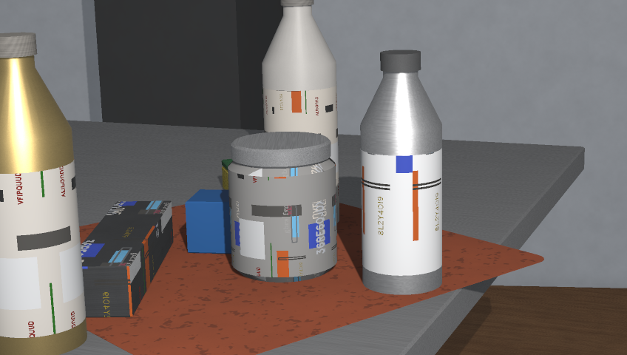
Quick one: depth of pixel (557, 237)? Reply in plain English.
320.4 cm, roughly.
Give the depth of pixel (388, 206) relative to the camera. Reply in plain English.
Estimated at 81.9 cm.
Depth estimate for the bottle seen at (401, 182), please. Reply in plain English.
The bottle seen at (401, 182) sits about 81.2 cm away.
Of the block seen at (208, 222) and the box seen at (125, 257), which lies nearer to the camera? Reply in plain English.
The box is the nearer one.
